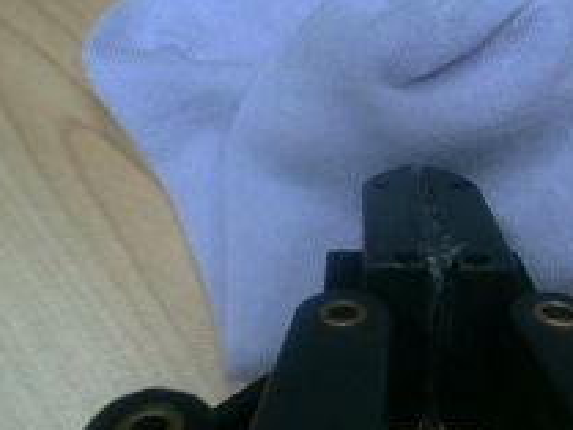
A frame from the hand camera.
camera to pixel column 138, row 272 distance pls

around 4.7 inches

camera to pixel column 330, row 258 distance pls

around 3.3 inches

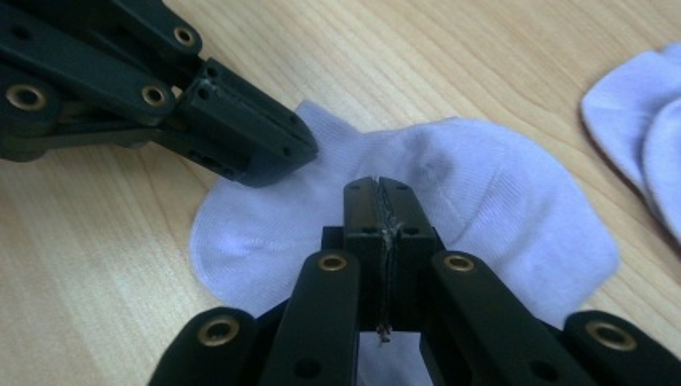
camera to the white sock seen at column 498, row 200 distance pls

around 4.4 inches

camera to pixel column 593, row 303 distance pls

around 4.4 inches

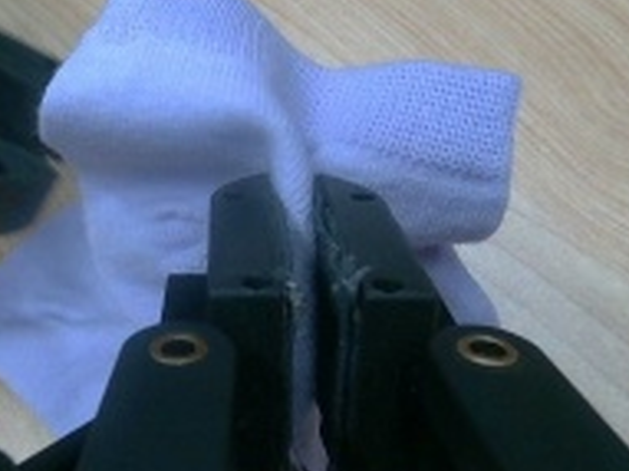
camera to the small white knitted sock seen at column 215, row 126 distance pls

around 4.0 inches

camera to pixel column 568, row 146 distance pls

around 7.7 inches

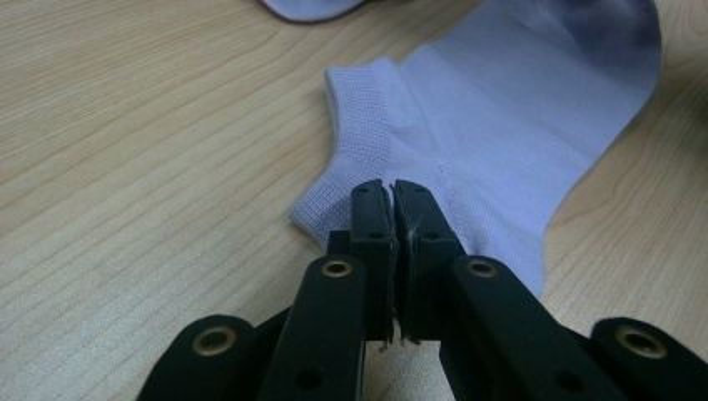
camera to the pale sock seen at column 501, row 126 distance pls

around 5.6 inches

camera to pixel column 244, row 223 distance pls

around 4.3 inches

